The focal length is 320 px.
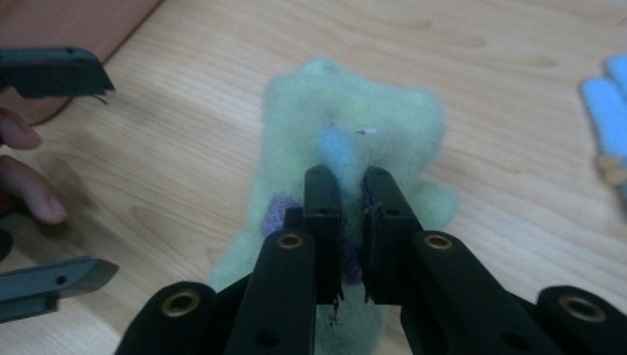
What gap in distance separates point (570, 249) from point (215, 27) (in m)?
0.289

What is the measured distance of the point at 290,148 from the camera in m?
0.112

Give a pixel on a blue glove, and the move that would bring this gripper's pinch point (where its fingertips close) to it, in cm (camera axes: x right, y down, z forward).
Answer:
(609,104), offset (18.3, -5.4, 9.4)

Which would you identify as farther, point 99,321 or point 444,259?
point 99,321

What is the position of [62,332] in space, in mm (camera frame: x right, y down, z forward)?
(-140, 87, 179)

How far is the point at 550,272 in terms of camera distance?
0.175 m

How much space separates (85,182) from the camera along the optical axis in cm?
21.4

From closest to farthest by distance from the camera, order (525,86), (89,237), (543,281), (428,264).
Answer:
(428,264)
(543,281)
(89,237)
(525,86)

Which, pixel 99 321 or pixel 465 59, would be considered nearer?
pixel 99 321

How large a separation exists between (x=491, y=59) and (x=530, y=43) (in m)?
0.034

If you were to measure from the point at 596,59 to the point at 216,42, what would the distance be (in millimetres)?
280

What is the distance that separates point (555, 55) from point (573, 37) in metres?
0.023

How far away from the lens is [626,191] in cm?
18.2

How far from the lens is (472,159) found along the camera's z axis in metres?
0.204

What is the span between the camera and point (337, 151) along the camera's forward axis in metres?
0.104

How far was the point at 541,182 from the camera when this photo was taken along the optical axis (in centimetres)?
19.5

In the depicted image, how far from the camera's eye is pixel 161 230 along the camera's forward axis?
0.650ft

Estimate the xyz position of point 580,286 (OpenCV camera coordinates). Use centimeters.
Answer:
(14.4, 5.9, 17.2)
